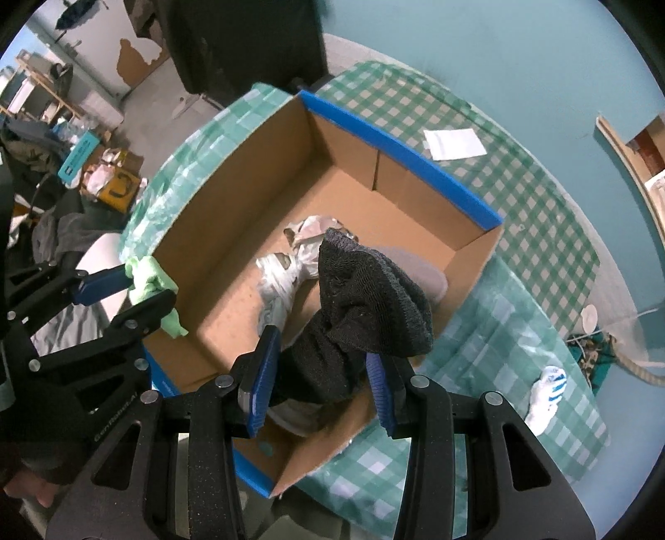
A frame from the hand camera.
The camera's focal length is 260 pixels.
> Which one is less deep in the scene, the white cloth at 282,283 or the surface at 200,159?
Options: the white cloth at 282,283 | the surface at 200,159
the white cloth at 282,283
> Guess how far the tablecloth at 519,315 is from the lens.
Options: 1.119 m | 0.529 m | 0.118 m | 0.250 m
0.250 m
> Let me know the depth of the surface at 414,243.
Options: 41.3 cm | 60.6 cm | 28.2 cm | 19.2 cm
28.2 cm
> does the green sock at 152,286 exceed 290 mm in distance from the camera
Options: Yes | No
No
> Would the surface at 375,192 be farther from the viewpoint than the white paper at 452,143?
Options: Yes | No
No
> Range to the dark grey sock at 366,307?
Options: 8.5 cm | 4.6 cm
8.5 cm
